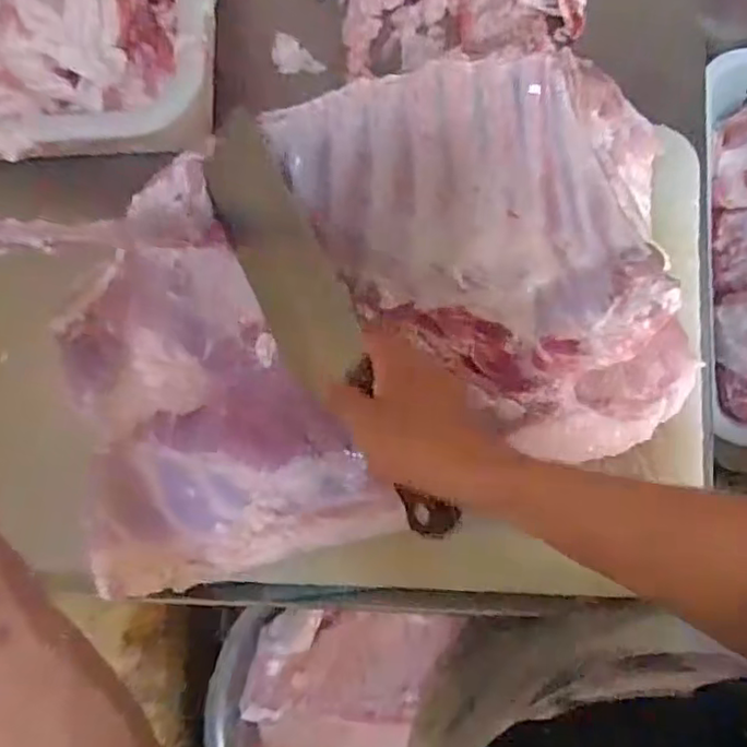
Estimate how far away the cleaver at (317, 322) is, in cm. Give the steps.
Edge pixels: (226, 118), (438, 537)
Real size ≈ 32.1 cm
Apparent size = √((438 - 226)² + (537 - 118)²) = 470 px
Focal length ≈ 690 px
Distance from the camera = focal length × real size / apparent size = 690 × 32.1 / 470 = 47.1 cm
